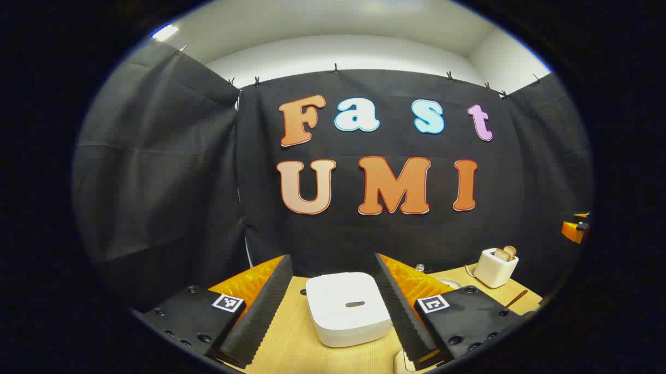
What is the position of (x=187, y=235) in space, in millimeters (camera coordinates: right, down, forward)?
(-663, 249, 560)

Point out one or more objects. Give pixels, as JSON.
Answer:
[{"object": "pale wooden table", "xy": [294, 348]}]

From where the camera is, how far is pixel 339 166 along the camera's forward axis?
2.835ft

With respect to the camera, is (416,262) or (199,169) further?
(416,262)

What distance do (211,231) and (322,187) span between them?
0.65 meters

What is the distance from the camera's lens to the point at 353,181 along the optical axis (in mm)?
852

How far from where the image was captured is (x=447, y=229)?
30.40 inches

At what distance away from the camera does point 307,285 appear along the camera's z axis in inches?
19.79

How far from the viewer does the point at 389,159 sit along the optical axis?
2.694ft

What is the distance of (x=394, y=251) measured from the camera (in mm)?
820

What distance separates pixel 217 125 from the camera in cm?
81.2

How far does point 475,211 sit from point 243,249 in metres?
1.41

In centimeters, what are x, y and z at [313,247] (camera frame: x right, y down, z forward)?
(-10.5, 37.9, 90.5)

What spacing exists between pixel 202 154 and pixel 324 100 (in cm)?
74.9

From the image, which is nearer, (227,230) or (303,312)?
(303,312)

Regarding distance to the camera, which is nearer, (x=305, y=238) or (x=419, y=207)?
(x=419, y=207)

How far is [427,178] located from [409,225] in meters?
0.29

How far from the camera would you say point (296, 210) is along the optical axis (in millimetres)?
919
